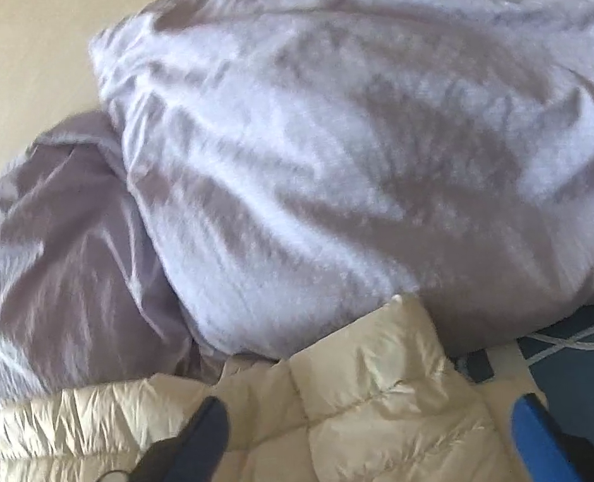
Query: Tell me the distance from the viewpoint to pixel [449, 154]. Report lengths in millimeters. Answer in JSON.
Result: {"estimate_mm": 231}
Query: Tell me the distance from the viewpoint to pixel [556, 149]. Report lengths in millimeters. Answer in JSON.
Result: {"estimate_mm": 224}
Query: Tell me the distance from the viewpoint to pixel [332, 465]. Report lengths in millimeters. Answer in JSON.
Result: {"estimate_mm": 210}
Query: Tell me the distance from the viewpoint to pixel [267, 397]. Report lengths in millimeters. Answer in JSON.
Result: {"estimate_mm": 247}
Query: Tell me the distance from the viewpoint to pixel [438, 303]. Report lengths in millimeters. Answer in JSON.
Result: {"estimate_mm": 240}
Query: Tell me the distance from the viewpoint to pixel [324, 25]. Report lengths in millimeters. Answer in JSON.
Result: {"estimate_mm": 230}
Query: From the camera, how far is pixel [497, 35], in millimeters? Answer in JSON.
Result: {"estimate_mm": 223}
Query: need distance pixel [556, 149] to pixel [497, 35]
Report lengths in millimeters. Answer in JSON.
Result: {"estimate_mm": 94}
